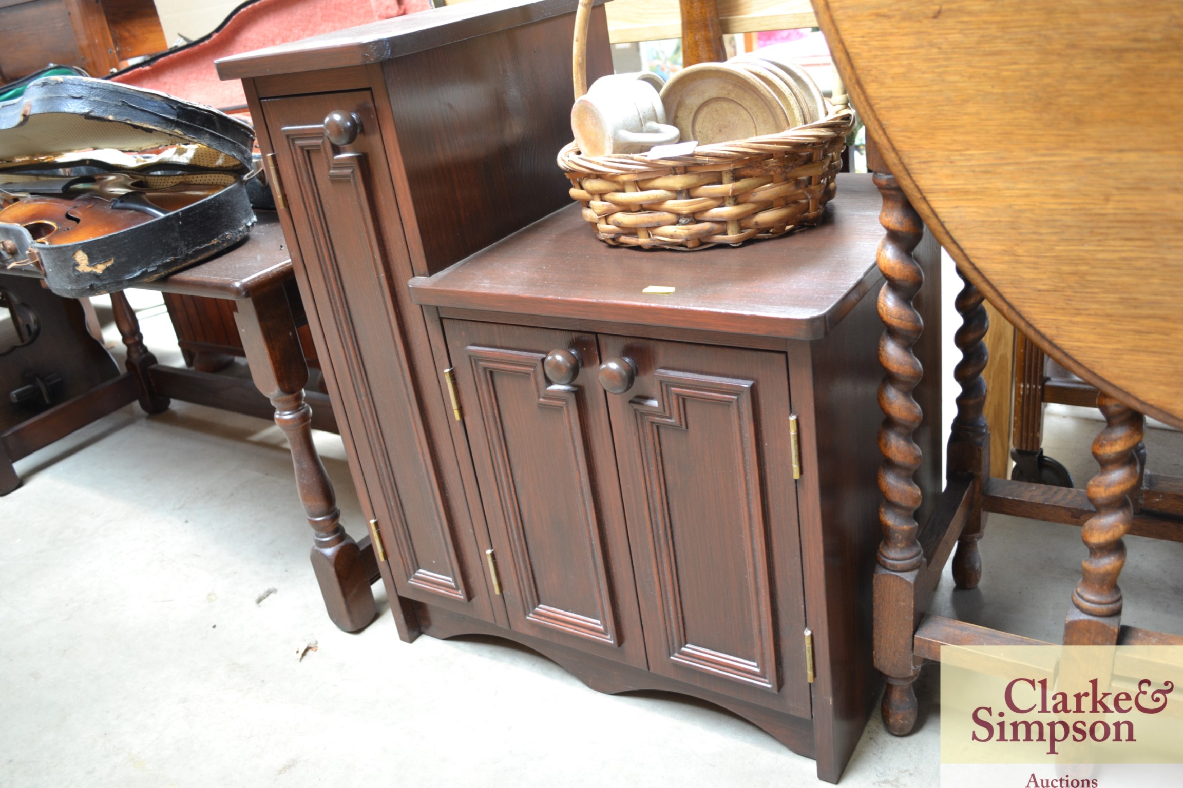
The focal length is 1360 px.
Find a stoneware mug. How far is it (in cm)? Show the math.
Pixel: (620, 117)
Endpoints: (571, 118), (664, 116)
Apparent size = √((664 - 571)² + (118 - 116)²) = 93 px
Actual size ≈ 11.6 cm
Depth = focal length · actual size / apparent size = 1360 · 11.6 / 93 = 169.6 cm
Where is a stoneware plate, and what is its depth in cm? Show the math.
Pixel: (721, 104)
Endpoints: (662, 95), (787, 115)
Apparent size = √((787 - 662)² + (115 - 95)²) = 127 px
Actual size ≈ 16.3 cm
Depth = focal length · actual size / apparent size = 1360 · 16.3 / 127 = 174.6 cm
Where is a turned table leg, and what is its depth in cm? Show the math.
Pixel: (898, 456)
Endpoints: (893, 177), (898, 735)
Apparent size = √((898 - 893)² + (735 - 177)²) = 558 px
Actual size ≈ 67.3 cm
Depth = focal length · actual size / apparent size = 1360 · 67.3 / 558 = 164.0 cm
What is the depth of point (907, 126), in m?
1.41
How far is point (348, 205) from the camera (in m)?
1.77
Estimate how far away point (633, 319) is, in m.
1.57
